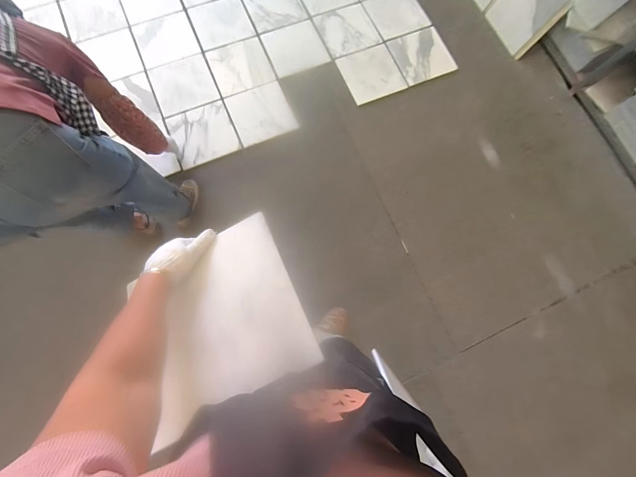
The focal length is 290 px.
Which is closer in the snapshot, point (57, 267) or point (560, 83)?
point (57, 267)

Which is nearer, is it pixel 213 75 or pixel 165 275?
pixel 165 275

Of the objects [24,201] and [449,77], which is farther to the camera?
[449,77]

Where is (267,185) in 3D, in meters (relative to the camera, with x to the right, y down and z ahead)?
(-0.258, -0.271, 1.462)

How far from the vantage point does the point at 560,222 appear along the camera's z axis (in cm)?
153.0

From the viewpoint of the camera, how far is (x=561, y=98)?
1.452 m

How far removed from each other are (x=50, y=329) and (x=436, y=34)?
95.18 inches

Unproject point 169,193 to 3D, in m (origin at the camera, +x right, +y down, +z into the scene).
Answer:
(-0.535, -0.161, 1.032)

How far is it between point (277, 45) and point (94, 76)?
989 mm

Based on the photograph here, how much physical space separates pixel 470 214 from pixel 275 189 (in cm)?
107.5

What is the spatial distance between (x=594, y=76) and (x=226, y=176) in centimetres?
182.6

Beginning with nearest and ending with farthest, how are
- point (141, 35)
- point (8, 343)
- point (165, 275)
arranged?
point (165, 275) < point (8, 343) < point (141, 35)

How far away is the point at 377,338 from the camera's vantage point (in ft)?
4.341

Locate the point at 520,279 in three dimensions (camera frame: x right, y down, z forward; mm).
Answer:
(1072, 215, 1518)

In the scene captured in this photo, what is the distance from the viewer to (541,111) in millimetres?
1486

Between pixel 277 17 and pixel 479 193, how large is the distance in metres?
1.441

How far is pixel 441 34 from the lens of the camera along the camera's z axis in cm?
159.8

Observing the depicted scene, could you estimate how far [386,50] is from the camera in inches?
60.06

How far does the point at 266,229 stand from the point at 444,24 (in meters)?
1.789

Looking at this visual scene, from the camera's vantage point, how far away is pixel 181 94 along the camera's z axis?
1407mm

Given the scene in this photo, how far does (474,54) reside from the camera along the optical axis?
158.3 centimetres

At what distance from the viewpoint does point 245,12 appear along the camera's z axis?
150.6 centimetres

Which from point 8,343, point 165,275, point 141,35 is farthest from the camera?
point 141,35
